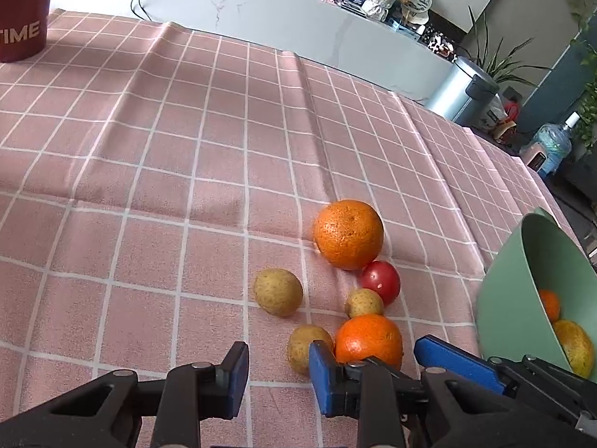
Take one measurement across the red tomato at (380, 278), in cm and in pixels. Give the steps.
Physical span ~ 2.8 cm
Edge pixels: (365, 267), (399, 293)
Apparent span = sqrt((399 - 365)**2 + (293 - 267)**2) = 43 px
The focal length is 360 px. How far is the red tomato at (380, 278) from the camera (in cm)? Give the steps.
Depth = focal length * physical span / apparent span = 360 * 2.8 / 43 = 23.4 cm
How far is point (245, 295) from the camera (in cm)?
20.4
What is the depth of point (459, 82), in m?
1.30
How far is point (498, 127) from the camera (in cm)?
188.8
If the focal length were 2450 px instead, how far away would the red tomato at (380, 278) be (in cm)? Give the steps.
Depth = focal length * physical span / apparent span = 2450 * 2.8 / 43 = 159.5 cm
